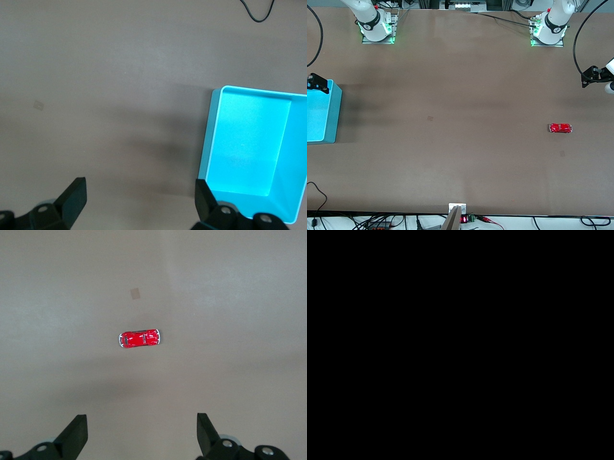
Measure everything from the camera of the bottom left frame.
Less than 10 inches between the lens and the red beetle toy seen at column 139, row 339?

Nope.

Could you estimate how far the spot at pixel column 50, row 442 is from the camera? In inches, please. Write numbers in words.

Four inches.

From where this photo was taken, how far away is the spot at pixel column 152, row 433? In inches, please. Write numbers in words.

Twenty-three inches.

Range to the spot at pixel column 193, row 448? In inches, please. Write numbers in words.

Twenty-three inches.

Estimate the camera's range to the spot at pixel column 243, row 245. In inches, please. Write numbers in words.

Twenty inches.

